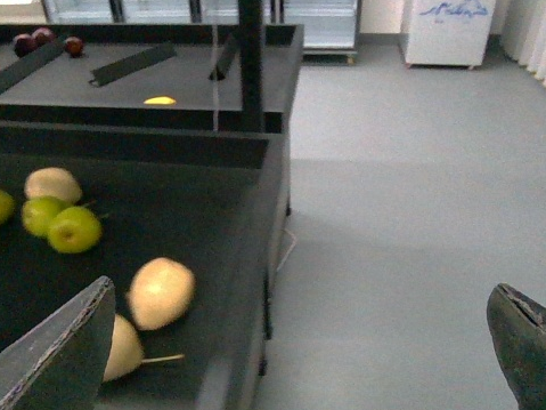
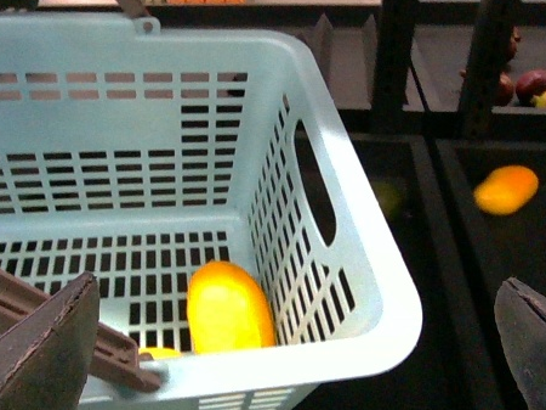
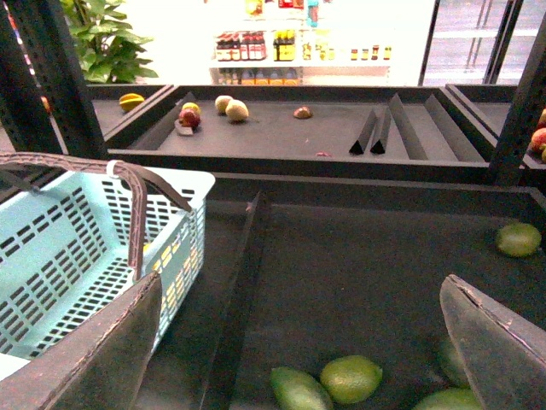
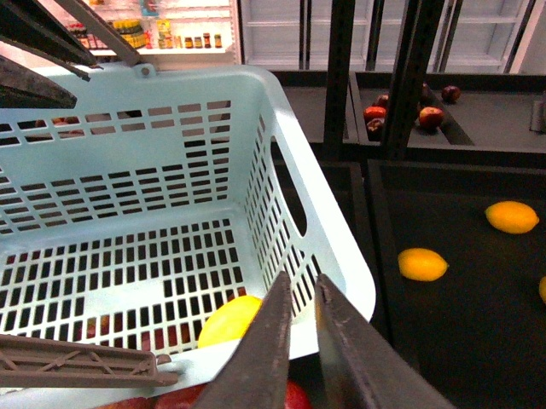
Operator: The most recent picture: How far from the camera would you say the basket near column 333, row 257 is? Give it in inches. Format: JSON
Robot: {"estimate_in": 8.6}
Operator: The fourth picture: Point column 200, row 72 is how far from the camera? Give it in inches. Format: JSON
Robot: {"estimate_in": 13.0}
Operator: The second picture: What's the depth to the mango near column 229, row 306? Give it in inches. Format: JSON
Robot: {"estimate_in": 14.5}
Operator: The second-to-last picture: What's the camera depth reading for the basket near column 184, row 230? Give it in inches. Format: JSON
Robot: {"estimate_in": 20.1}
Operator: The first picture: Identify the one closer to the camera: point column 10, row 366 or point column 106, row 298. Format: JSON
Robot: {"estimate": "point column 10, row 366"}
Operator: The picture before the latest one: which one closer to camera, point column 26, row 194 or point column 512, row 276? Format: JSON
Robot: {"estimate": "point column 26, row 194"}
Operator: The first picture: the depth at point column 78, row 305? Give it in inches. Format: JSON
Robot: {"estimate_in": 3.4}
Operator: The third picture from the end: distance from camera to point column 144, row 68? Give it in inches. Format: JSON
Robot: {"estimate_in": 14.9}
